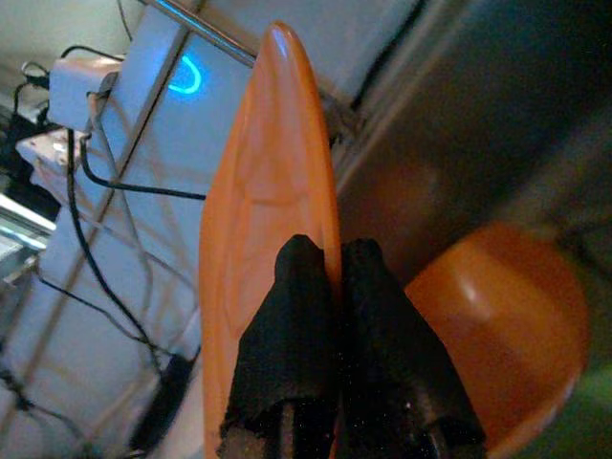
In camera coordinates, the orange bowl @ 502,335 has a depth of 28.9 centimeters.
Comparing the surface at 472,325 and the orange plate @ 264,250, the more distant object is the surface at 472,325.
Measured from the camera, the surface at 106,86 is 38.8 centimeters away.
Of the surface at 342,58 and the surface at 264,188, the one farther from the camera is the surface at 342,58.
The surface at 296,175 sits 11.6 centimeters from the camera.
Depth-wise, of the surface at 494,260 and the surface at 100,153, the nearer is the surface at 494,260.
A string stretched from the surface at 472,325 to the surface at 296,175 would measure 26.6 centimeters.
